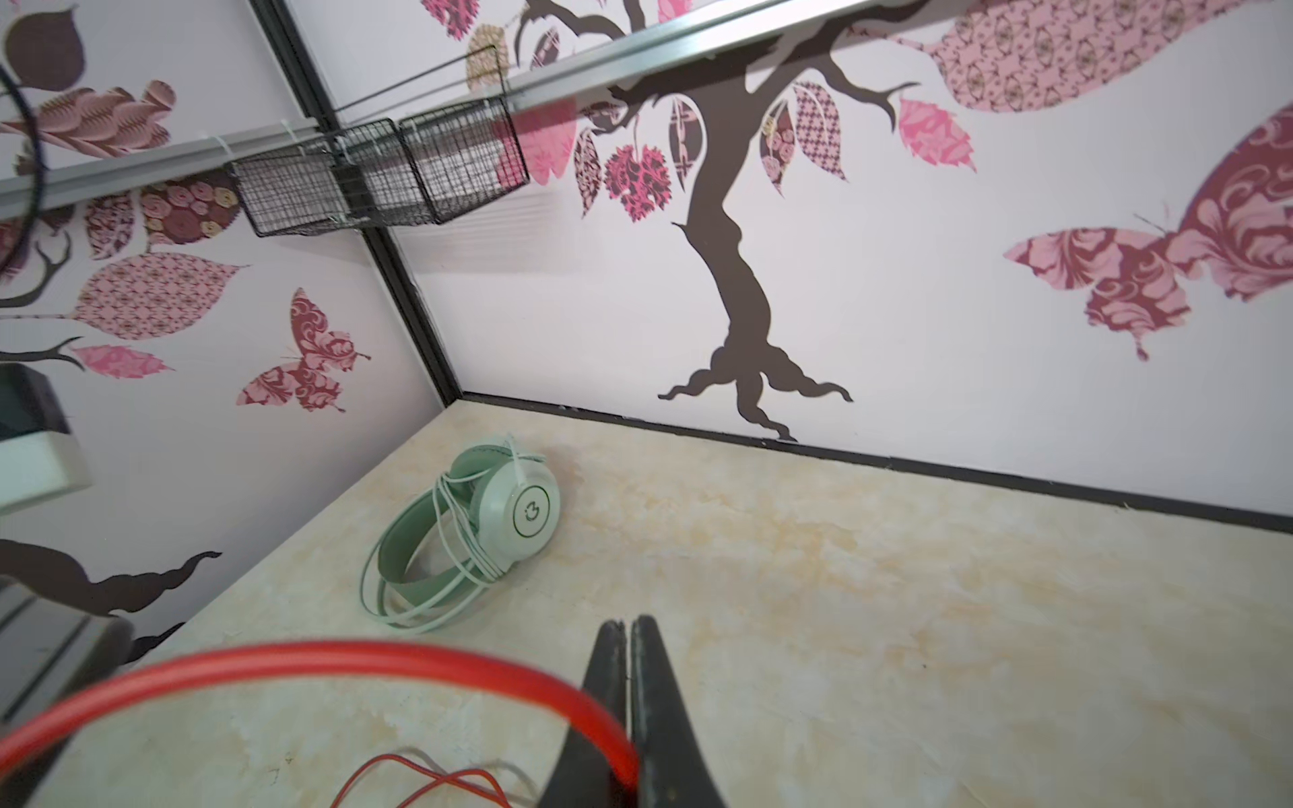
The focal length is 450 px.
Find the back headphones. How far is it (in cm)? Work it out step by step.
Position in the image: (495, 497)
Endpoints: (379, 621), (544, 458)
Span in the image = √((544 - 379)² + (621 - 458)²) = 232 px
True span ≈ 23.7 cm
Depth = focal length × true span / span in the image = 450 × 23.7 / 232 = 46.0 cm
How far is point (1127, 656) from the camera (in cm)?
31.4
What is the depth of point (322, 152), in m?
0.664
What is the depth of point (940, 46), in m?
0.352
